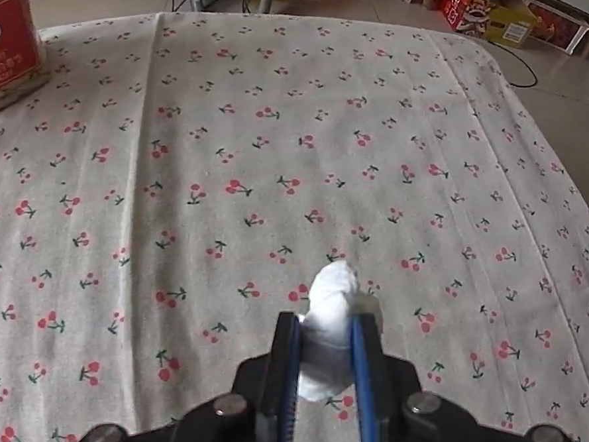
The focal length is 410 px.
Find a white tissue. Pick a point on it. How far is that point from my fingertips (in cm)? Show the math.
Where the fingertips would meet: pixel (323, 331), depth ≈ 13.1 cm
White tissue: pixel (325, 375), depth ≈ 11.8 cm
Ahead = object depth - fingertip depth = 11.8 - 13.1 = -1.3 cm
Right of the fingertips ≈ 0.1 cm
Down from the fingertips ≈ 1.1 cm
Total distance = sqrt(ahead^2 + right^2 + down^2) = sqrt((-1.3)^2 + 0.1^2 + 1.1^2) = 1.7 cm
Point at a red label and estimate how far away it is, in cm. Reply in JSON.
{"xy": [1, 25], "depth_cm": 20.8}
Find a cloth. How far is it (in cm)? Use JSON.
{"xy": [89, 258], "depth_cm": 21.7}
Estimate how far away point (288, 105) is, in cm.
32.2
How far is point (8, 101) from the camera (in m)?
0.261
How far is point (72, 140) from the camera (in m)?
0.257
